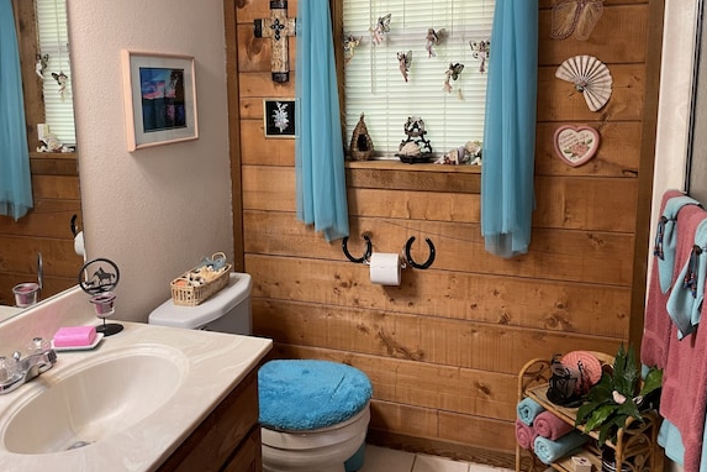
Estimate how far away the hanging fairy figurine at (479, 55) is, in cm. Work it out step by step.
Edges: (479, 40), (484, 73)
Physical size ≈ 12.5 cm
Size in pixels = sqrt((484 - 479)^2 + (73 - 40)^2) = 33 px
Focal length ≈ 610 px
Distance from the camera = focal length * physical size / size in pixels = 610 * 12.5 / 33 = 231.1 cm
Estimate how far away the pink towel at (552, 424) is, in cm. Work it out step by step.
Edges: (538, 415), (569, 433)
Physical size ≈ 11.9 cm
Size in pixels = sqrt((569 - 538)^2 + (433 - 415)^2) = 36 px
Distance from the camera = focal length * physical size / size in pixels = 610 * 11.9 / 36 = 201.6 cm
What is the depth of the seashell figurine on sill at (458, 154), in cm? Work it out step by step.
Edges: (435, 160), (481, 160)
Physical size ≈ 17.9 cm
Size in pixels = 481 - 435 = 46 px
Distance from the camera = focal length * physical size / size in pixels = 610 * 17.9 / 46 = 237.4 cm
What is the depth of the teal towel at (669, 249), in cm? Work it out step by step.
Edges: (696, 200), (662, 292)
Physical size ≈ 28.4 cm
Size in pixels = sqrt((696 - 662)^2 + (292 - 200)^2) = 98 px
Distance from the camera = focal length * physical size / size in pixels = 610 * 28.4 / 98 = 176.8 cm
